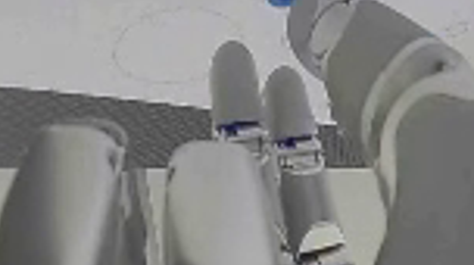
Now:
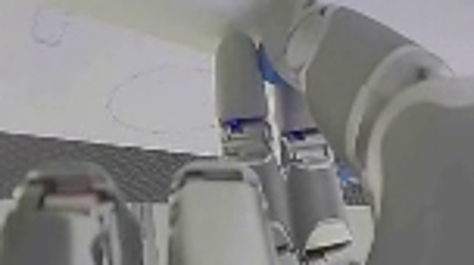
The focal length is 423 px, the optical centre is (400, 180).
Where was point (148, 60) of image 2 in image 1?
[155, 2]
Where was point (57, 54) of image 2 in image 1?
out of view
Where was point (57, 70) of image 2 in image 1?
[67, 15]
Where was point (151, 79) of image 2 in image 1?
[157, 22]
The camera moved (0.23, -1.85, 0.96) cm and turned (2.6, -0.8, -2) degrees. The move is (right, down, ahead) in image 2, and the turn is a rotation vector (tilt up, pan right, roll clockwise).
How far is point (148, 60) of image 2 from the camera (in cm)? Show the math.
In image 1: (155, 2)
Lens distortion: too large to triangulate
Depth by eye ≈ 15.3 cm
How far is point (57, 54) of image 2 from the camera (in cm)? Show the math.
In image 1: out of view, so can't triangulate
Depth by eye ≈ 13.0 cm
